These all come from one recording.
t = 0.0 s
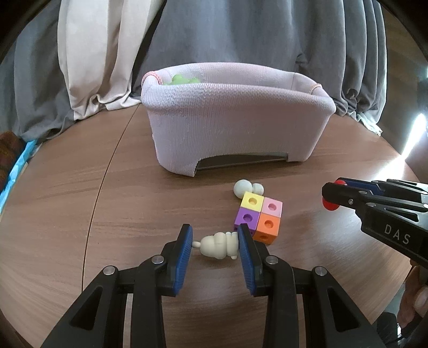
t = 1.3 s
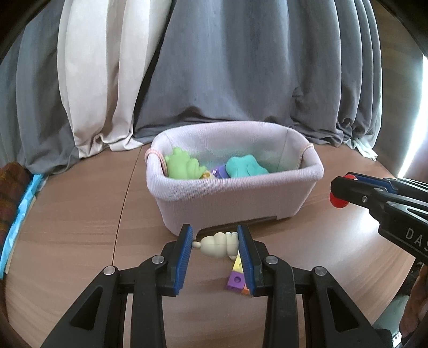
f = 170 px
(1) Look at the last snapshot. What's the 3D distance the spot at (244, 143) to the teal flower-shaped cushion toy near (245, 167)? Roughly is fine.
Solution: ~51 millimeters
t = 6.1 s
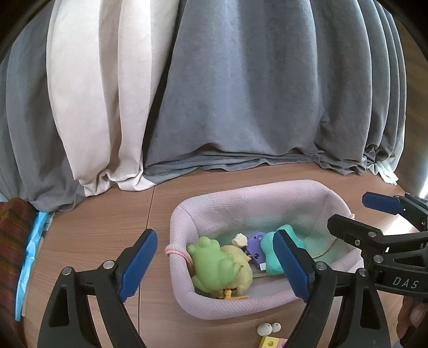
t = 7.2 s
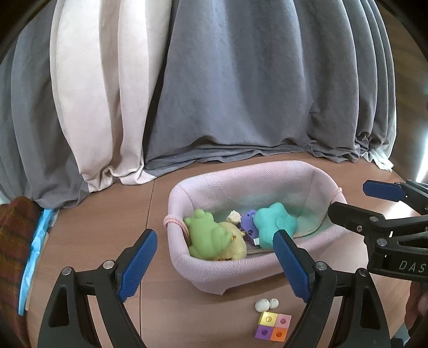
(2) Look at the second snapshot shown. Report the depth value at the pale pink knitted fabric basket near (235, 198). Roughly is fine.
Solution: ~170 millimeters
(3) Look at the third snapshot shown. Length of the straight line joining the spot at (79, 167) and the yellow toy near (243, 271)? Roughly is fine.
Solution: ~353 millimeters
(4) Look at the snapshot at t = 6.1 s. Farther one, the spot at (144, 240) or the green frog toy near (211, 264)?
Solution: The green frog toy near (211, 264)
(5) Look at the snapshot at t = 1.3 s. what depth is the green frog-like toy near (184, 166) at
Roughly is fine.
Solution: ~196 millimeters
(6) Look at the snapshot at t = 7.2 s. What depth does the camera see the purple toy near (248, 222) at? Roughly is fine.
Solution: ~241 millimeters
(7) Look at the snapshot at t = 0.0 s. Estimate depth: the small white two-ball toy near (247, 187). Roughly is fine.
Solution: ~166 millimeters
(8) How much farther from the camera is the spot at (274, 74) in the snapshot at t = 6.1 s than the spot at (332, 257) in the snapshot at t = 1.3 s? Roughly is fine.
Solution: 132 millimeters
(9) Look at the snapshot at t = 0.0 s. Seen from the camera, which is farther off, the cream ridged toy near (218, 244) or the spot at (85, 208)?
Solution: The spot at (85, 208)
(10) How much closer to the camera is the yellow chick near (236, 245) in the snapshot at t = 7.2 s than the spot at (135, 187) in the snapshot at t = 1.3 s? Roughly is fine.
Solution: 120 millimeters
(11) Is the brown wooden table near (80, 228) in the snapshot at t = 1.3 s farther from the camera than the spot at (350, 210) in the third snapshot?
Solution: Nope
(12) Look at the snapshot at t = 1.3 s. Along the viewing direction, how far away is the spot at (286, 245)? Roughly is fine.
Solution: ~218 millimeters
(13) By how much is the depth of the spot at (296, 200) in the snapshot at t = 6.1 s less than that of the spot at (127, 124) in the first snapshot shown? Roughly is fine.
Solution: 88 millimeters
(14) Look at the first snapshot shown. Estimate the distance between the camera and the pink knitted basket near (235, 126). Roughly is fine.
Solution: ~148 millimeters
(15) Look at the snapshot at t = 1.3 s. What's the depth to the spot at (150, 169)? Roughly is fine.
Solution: ~169 millimeters
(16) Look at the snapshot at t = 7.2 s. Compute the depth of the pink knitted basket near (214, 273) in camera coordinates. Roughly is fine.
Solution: ~131 millimeters
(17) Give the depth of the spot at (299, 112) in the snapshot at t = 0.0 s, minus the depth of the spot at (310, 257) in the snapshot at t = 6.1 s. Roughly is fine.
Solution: 68 millimeters
